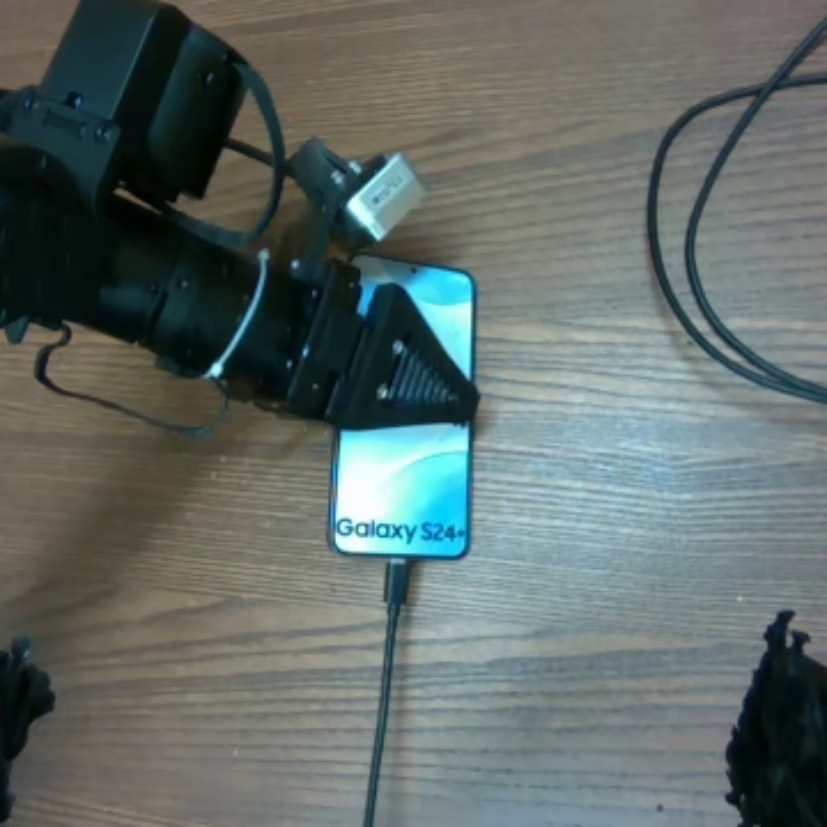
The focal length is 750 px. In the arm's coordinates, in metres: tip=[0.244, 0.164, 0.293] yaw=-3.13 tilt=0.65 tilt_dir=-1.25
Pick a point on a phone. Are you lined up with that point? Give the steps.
Phone: at (403, 492)
Spot straight below the gripper: (525, 586)
Error right in the image ≈ -0.063 m
Error up in the image ≈ 0.049 m
Image right, in the arm's axes = (cos(yaw), sin(yaw)) = (cos(-3.13), sin(-3.13)) = (-1.000, -0.012)
Image up, in the arm's axes = (-sin(yaw), cos(yaw)) = (0.012, -1.000)
Move = error right · image right + error up · image up = -0.063 · (-1.000, -0.012) + 0.049 · (0.012, -1.000) = (0.064, -0.048) m
Target = tip + move = (0.244, 0.164) + (0.064, -0.048) = (0.308, 0.116) m
Distance to move = √(0.064² + (-0.048)²) = 0.080 m
Lined up (within 0.02 m)? 0.080 ≥ 0.02, so no
